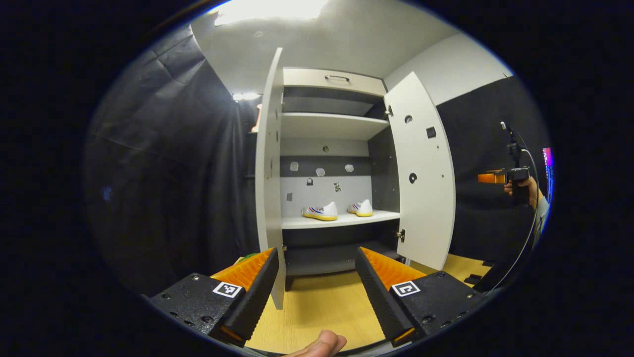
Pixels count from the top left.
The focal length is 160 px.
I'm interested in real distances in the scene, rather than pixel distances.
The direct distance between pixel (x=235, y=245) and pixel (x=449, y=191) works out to 117.8 cm.
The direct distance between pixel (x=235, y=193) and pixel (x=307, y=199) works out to 54.2 cm.
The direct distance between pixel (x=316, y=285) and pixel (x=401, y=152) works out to 68.8 cm.
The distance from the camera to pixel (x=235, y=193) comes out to 95.9 cm.
